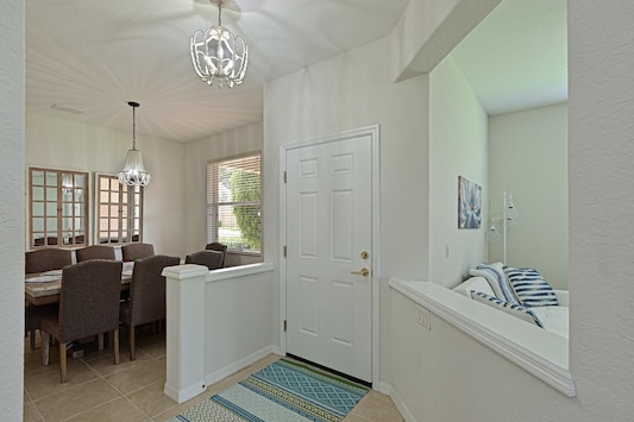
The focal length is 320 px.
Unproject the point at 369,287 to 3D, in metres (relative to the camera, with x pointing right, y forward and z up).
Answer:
(0.41, 2.51, -0.59)

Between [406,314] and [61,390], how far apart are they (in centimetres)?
262

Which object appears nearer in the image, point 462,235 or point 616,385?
point 616,385

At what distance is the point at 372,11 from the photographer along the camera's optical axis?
2.10 meters

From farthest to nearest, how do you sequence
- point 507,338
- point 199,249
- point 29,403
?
point 199,249 > point 29,403 > point 507,338

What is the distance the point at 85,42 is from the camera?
94.5 inches

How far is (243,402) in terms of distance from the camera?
2250 millimetres

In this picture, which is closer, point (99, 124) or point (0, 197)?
point (0, 197)

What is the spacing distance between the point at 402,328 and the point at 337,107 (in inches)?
71.0

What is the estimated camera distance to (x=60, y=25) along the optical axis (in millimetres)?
2176

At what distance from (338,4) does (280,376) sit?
278cm

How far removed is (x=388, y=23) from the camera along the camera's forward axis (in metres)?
2.24

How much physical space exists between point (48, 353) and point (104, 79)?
2.62 meters

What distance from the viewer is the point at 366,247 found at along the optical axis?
2.51 meters

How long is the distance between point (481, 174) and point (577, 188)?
10.8ft

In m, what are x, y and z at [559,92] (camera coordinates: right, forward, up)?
(2.66, 3.50, 1.31)

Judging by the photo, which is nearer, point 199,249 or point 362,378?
point 362,378

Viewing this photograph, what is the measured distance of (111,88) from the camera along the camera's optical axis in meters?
3.28

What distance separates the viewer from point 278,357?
9.74 ft

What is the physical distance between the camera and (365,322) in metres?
2.52

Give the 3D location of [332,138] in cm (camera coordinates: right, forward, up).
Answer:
(13, 269, 62)

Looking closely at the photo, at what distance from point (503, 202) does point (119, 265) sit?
14.2ft

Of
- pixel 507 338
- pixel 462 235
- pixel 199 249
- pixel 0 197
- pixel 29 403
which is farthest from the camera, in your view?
pixel 199 249
